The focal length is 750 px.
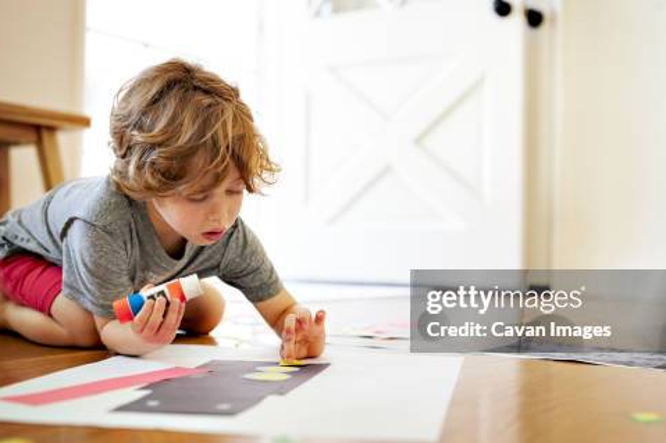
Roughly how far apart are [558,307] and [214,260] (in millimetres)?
841

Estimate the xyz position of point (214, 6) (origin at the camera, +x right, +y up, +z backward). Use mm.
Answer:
(-482, 880, -3071)

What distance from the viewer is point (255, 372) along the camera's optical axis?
0.84 meters

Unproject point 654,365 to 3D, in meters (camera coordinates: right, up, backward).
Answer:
(0.41, -0.19, -0.97)

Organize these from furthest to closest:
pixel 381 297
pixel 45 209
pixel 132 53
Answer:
1. pixel 132 53
2. pixel 381 297
3. pixel 45 209

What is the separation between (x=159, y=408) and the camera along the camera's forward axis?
2.19 ft

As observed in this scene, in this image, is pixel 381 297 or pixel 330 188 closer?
pixel 381 297

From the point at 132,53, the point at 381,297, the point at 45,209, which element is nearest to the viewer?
the point at 45,209

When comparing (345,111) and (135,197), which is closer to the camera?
(135,197)

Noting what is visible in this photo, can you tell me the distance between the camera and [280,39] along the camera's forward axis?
286 cm

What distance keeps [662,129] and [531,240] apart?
1.69 ft

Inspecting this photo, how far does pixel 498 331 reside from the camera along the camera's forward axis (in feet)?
4.12

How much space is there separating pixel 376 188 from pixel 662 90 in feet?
3.14

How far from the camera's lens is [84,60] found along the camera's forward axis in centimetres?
229

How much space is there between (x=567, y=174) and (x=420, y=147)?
49cm

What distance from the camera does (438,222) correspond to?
2.52m

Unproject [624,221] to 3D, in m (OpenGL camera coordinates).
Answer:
(0.90, 0.00, -2.33)

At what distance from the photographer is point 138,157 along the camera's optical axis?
3.12 feet

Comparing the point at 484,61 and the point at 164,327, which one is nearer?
the point at 164,327

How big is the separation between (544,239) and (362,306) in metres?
0.87

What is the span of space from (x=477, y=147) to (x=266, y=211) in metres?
1.05

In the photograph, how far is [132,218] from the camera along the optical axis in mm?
1052

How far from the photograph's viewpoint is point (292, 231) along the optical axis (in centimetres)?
279
